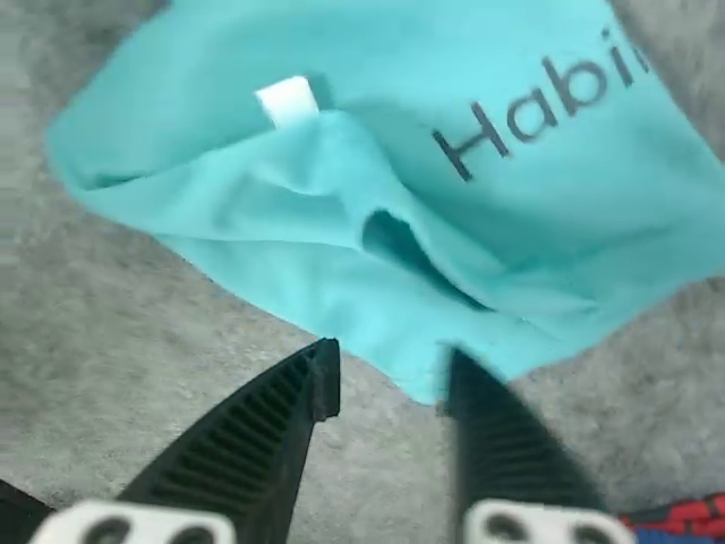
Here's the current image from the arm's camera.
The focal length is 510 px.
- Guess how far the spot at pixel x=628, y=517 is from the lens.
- 25.3 cm
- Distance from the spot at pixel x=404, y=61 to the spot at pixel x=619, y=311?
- 10.6 cm
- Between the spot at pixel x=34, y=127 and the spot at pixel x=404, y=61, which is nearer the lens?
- the spot at pixel x=404, y=61
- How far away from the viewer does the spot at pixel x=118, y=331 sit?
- 21.4 cm
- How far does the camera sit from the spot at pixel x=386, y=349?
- 18.3 cm
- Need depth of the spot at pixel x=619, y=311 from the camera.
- 17.0 cm
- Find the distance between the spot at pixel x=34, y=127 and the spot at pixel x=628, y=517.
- 30.7 cm
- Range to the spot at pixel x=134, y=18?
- 16.1 cm
